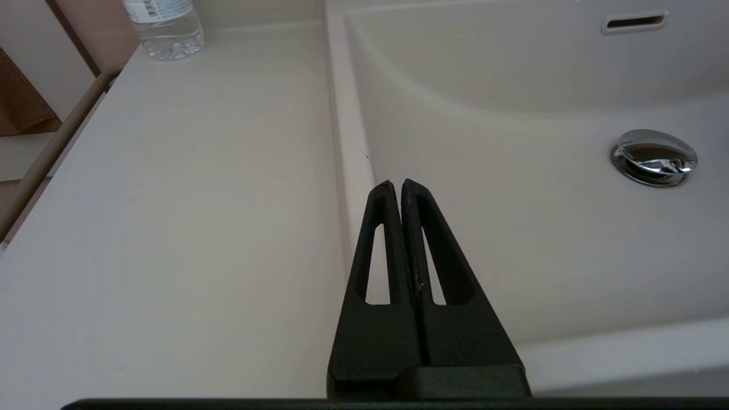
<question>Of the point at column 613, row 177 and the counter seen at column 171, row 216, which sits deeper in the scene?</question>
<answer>point at column 613, row 177</answer>
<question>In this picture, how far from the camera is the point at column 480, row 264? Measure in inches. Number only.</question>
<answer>11.7</answer>
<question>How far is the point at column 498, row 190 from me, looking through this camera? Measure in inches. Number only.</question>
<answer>13.8</answer>
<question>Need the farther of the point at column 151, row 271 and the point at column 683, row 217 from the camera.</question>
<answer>point at column 683, row 217</answer>
